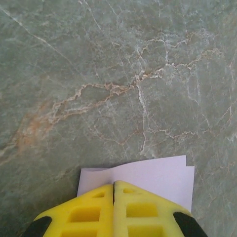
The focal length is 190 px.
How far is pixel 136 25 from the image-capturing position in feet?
0.364

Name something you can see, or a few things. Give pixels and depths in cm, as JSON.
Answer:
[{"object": "paper", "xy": [157, 177], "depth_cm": 12.3}]

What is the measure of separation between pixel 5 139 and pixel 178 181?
11.5 cm

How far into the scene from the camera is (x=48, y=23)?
0.253ft

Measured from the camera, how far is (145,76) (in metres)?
0.115

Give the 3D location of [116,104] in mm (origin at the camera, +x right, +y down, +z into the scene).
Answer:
(-1, -7, 100)

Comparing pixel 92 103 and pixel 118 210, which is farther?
pixel 92 103

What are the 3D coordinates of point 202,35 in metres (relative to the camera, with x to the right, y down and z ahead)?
(0.071, -0.070, 0.164)

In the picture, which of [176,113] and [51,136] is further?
[176,113]

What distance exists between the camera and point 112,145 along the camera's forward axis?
9.8 cm

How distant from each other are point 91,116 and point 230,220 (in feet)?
0.646

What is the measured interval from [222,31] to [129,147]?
0.167 metres

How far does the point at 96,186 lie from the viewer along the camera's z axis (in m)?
0.090

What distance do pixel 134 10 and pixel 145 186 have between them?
0.102 meters

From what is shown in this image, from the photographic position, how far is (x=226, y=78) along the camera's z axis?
0.198 meters

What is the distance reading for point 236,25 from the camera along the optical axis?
22.1 centimetres

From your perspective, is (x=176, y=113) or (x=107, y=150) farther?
(x=176, y=113)

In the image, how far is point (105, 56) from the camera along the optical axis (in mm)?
96
